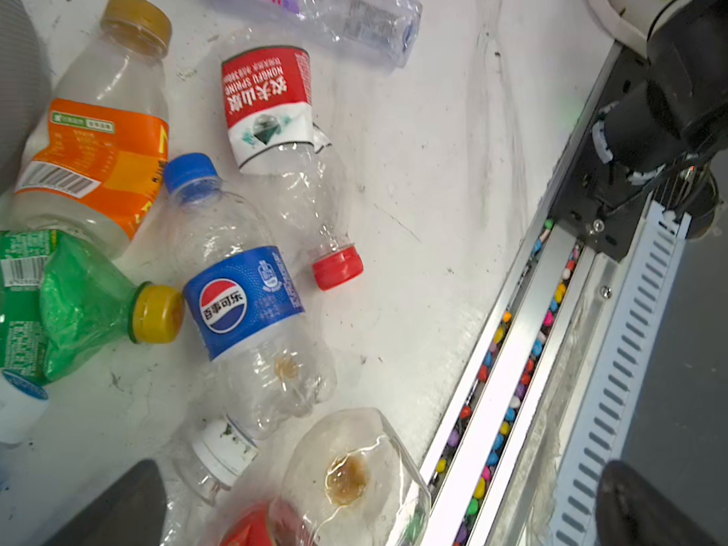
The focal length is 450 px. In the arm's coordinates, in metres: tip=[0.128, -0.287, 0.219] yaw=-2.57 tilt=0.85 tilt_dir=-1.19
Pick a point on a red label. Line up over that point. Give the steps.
Red label: at (267, 73)
Spot straight below the gripper: (321, 445)
Gap right in the image ≈ -0.043 m
Gap up in the image ≈ 0.203 m
Image right, in the arm's axes = (cos(yaw), sin(yaw)) = (cos(-2.57), sin(-2.57)) = (-0.841, -0.541)
Image up, in the arm's axes = (-sin(yaw), cos(yaw)) = (0.541, -0.841)
Move = gap right × image right + gap up × image up = -0.043 × (-0.841, -0.541) + 0.203 × (0.541, -0.841) = (0.146, -0.147) m
Target = tip + move = (0.128, -0.287) + (0.146, -0.147) = (0.274, -0.434) m
Distance to move = √(0.146² + (-0.147)²) = 0.207 m
Lined up before moving (within 0.02 m)? 0.207 ≥ 0.02, so no
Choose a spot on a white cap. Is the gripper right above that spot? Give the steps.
White cap: at (8, 401)
Spot straight below the gripper: (321, 445)
Gap right in the image ≈ -0.147 m
Gap up in the image ≈ 0.022 m
Image right, in the arm's axes = (cos(yaw), sin(yaw)) = (cos(-2.57), sin(-2.57)) = (-0.841, -0.541)
Image up, in the arm's axes = (-sin(yaw), cos(yaw)) = (0.541, -0.841)
Move = gap right × image right + gap up × image up = -0.147 × (-0.841, -0.541) + 0.022 × (0.541, -0.841) = (0.136, 0.061) m
Target = tip + move = (0.128, -0.287) + (0.136, 0.061) = (0.264, -0.226) m
Distance to move = √(0.136² + 0.061²) = 0.149 m
Lined up (within 0.02 m)? 0.149 ≥ 0.02, so no
